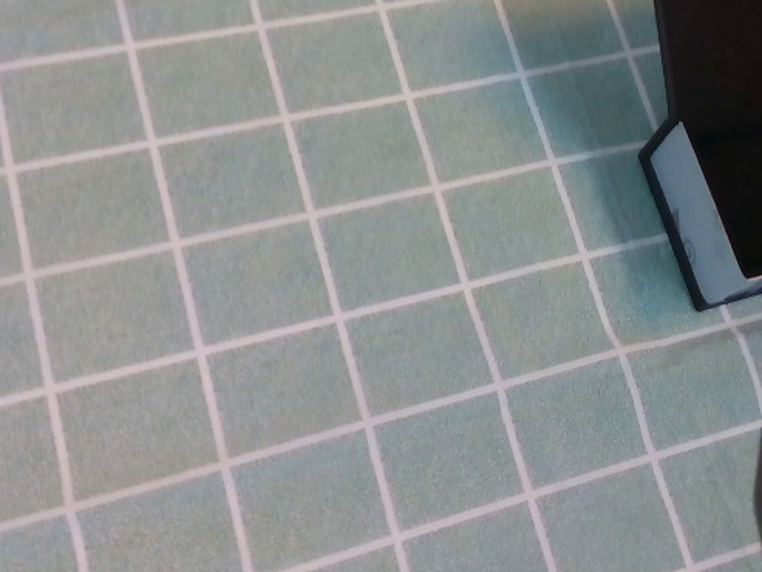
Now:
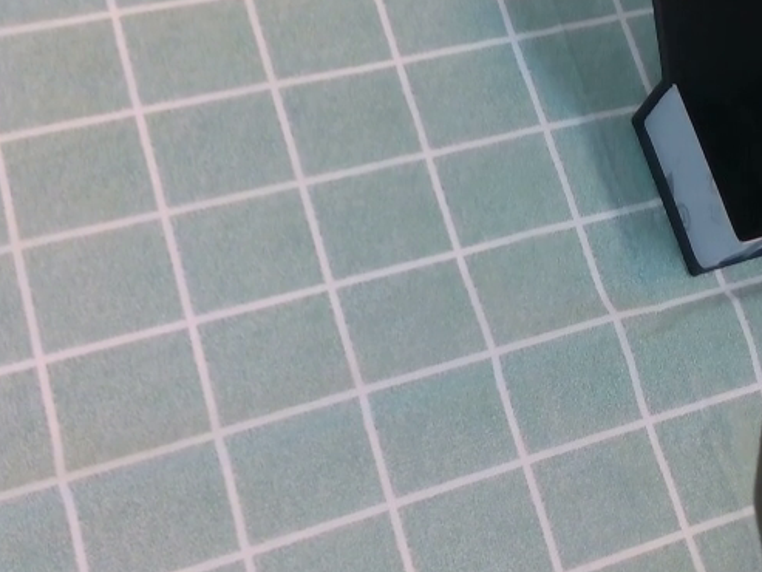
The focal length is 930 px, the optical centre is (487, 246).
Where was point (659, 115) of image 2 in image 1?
[665, 151]
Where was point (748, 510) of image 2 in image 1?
[753, 548]
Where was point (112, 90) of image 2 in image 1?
[127, 122]
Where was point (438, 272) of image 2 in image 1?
[445, 305]
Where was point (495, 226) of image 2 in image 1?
[502, 260]
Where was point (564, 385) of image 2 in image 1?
[570, 419]
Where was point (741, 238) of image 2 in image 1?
[746, 275]
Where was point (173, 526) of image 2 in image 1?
[179, 557]
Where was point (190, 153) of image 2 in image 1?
[203, 185]
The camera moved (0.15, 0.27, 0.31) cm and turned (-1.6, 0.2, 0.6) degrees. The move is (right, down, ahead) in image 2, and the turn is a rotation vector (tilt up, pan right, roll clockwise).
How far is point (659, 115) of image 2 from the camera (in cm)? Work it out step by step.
In image 1: (665, 151)
Lens distortion: small
Without the rotation = (665, 151) rotated by (1.6, -0.2, -0.6) degrees = (661, 123)
Disparity in y = 123 - 115 = 8 px, too small to triangulate
Depth ≈ 33.5 cm
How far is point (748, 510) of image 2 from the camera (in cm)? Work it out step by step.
In image 1: (753, 548)
Lens distortion: small
Without the rotation = (753, 548) rotated by (1.6, -0.2, -0.6) degrees = (750, 517)
Disparity in y = 517 - 510 = 7 px, too small to triangulate
Depth ≈ 32.1 cm
